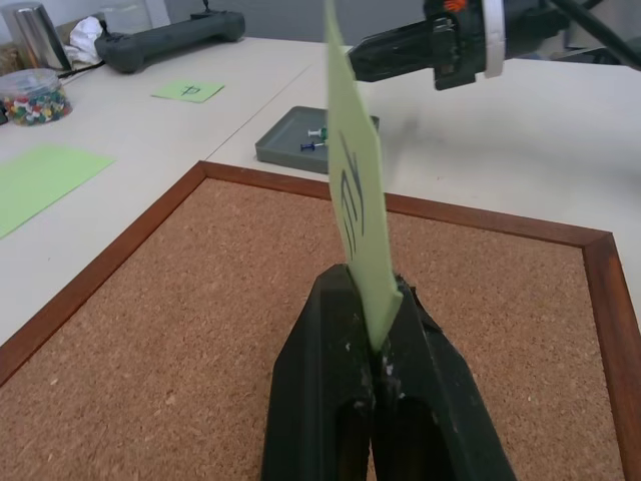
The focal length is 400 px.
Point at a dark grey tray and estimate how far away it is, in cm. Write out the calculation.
Pixel: (278, 145)
Edges: (259, 139), (318, 139)
Apparent size = 318 - 259 = 59 px
Real size ≈ 5.3 cm
Depth = focal length × real size / apparent size = 400 × 5.3 / 59 = 35.9 cm
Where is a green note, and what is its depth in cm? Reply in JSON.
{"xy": [47, 170], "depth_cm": 35.2}
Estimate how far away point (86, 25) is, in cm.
58.1
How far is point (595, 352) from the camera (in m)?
0.183
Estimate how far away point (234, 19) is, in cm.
60.9
